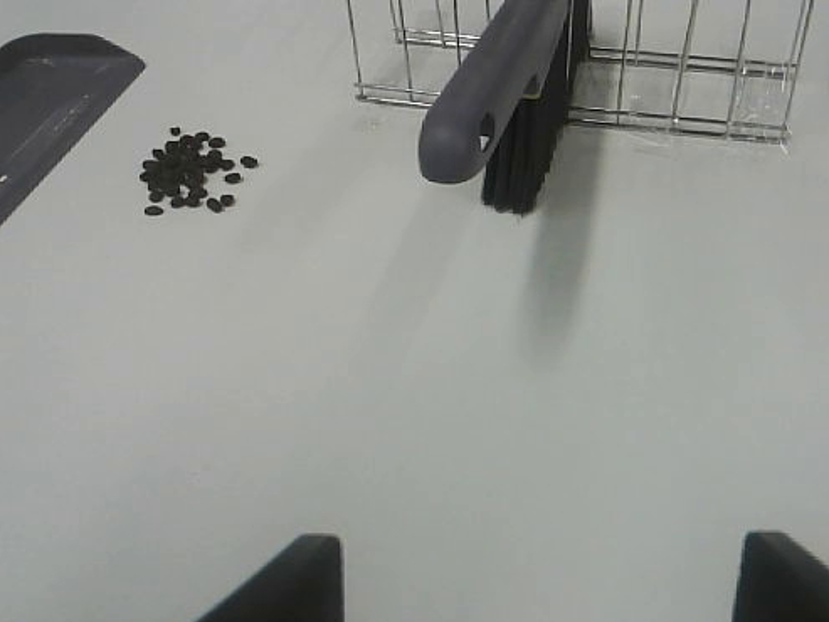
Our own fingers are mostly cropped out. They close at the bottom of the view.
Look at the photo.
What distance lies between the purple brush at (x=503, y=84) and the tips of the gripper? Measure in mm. 310 mm
